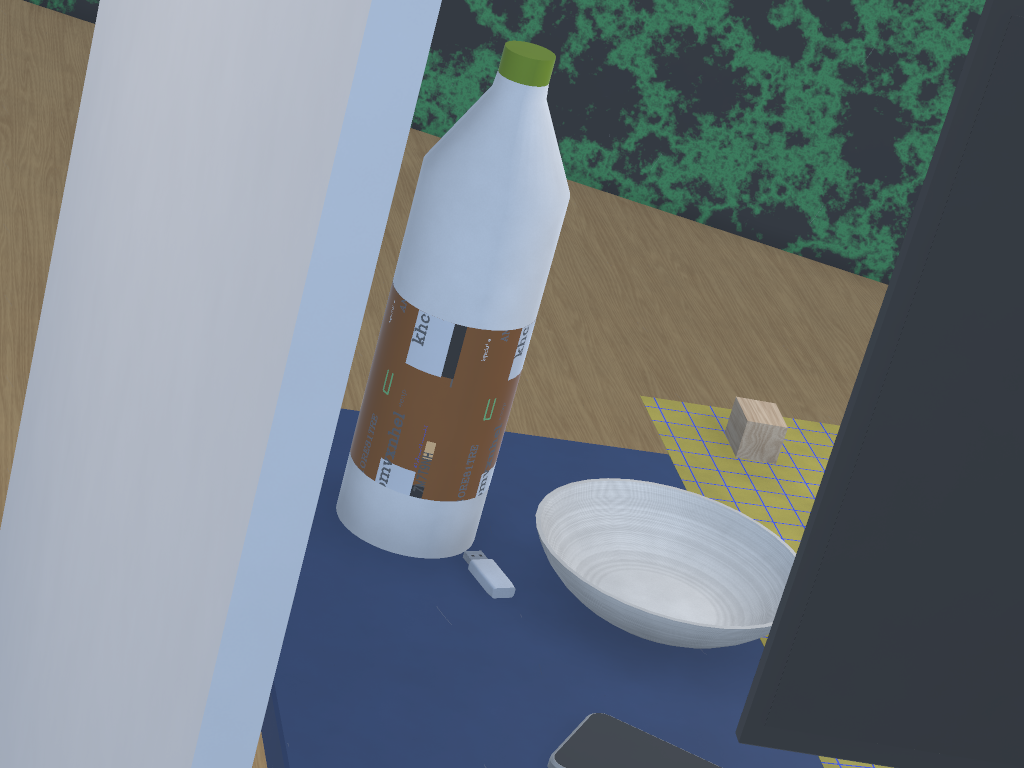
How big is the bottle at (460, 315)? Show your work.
Actual size ≈ 31.7 cm
Edge pixels: (400, 553), (531, 43)
Size in pixels = √((531 − 400)² + (553 − 43)²) = 527 px
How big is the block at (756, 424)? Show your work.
Actual size ≈ 4.3 cm
Edge pixels: (750, 459), (761, 401)
Size in pixels = √((761 − 750)² + (459 − 401)²) = 59 px
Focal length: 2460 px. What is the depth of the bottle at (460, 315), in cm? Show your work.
Depth = focal length × actual size / size in pixels = 2460 × 31.7 / 527 = 148.0 cm
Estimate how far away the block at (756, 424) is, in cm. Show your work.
Depth = focal length × actual size / size in pixels = 2460 × 4.3 / 59 = 179.3 cm
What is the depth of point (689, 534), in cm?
155.3
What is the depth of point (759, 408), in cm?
174.0
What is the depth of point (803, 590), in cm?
106.3
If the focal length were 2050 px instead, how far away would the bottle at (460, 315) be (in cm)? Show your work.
Depth = focal length × actual size / size in pixels = 2050 × 31.7 / 527 = 123.3 cm
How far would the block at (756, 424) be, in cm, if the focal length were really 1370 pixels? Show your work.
Depth = focal length × actual size / size in pixels = 1370 × 4.3 / 59 = 99.8 cm
